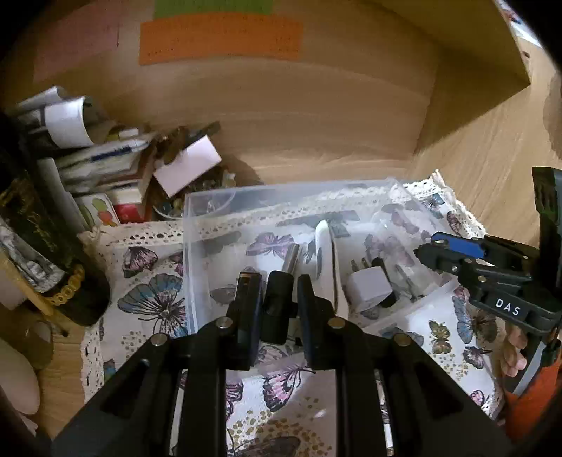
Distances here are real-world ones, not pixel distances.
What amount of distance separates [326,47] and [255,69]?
0.11m

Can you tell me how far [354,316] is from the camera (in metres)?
0.19

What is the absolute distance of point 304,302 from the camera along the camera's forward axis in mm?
95

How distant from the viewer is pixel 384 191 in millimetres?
272

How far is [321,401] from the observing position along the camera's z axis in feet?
0.42

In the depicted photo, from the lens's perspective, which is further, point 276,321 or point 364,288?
point 364,288

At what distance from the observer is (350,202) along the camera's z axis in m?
0.32

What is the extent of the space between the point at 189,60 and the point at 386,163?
1.345 ft

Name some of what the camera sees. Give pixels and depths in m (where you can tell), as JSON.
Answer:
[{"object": "white plug adapter", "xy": [367, 288], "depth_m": 0.173}, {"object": "clear plastic bin", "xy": [246, 200]}, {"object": "dark wine bottle", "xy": [39, 253]}, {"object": "small black block", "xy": [278, 309], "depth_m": 0.105}]

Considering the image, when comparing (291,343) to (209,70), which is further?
(209,70)

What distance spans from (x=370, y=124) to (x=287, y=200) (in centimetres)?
23.0

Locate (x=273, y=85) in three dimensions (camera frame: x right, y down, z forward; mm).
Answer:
(-10, -188, 243)

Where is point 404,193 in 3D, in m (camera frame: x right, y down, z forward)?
(0.156, -0.043, 0.240)

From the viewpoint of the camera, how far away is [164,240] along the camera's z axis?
20.3cm

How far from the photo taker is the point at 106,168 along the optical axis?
5.13 inches

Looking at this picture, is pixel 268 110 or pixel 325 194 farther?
pixel 325 194

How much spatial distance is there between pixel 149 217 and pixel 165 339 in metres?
0.17

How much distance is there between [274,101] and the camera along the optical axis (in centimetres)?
26.0
